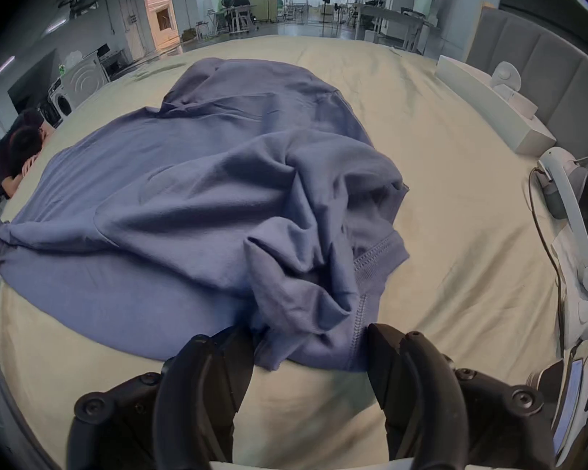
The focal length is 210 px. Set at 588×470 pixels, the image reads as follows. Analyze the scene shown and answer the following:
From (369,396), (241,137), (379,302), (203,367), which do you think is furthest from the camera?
(241,137)

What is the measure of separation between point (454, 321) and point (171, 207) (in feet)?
0.670

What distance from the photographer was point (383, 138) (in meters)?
0.177

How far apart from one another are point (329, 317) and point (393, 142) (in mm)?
173

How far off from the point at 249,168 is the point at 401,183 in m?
0.107

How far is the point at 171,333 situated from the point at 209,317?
1.22 inches

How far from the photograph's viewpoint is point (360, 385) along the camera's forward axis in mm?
87

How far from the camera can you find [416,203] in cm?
13.9

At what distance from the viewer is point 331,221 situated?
0.108 metres

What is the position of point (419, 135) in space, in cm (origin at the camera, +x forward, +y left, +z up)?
(18.4, -13.7, 11.2)

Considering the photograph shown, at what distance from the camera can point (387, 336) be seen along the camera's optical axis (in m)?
0.086

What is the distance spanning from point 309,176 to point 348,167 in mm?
28

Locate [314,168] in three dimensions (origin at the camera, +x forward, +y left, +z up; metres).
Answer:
(0.113, -0.012, 0.038)

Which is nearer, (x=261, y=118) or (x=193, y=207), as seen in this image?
(x=193, y=207)

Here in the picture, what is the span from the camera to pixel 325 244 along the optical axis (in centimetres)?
10.7

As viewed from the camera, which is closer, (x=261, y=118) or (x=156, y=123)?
(x=261, y=118)

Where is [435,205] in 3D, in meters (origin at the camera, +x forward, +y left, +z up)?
(0.139, -0.113, 0.025)

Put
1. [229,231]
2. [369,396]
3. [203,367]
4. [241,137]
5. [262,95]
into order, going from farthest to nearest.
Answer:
[262,95] → [241,137] → [229,231] → [369,396] → [203,367]

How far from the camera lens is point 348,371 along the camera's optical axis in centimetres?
9.8

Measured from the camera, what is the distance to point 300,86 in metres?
0.215

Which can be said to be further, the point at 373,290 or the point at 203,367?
the point at 373,290

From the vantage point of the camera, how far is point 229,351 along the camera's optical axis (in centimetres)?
8.1

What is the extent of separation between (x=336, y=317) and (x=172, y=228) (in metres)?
0.122
